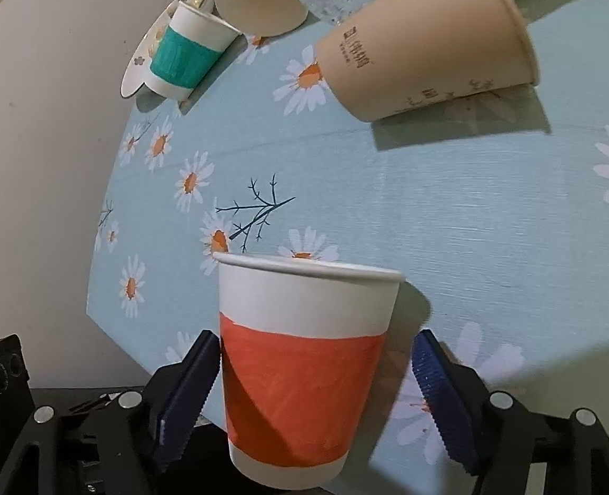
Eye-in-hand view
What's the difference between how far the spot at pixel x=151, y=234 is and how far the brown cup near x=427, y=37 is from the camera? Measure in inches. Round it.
8 inches
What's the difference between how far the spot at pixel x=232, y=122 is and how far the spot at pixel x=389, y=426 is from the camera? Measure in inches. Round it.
4 inches
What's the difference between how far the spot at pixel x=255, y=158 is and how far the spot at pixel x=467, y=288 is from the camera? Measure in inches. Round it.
4 inches
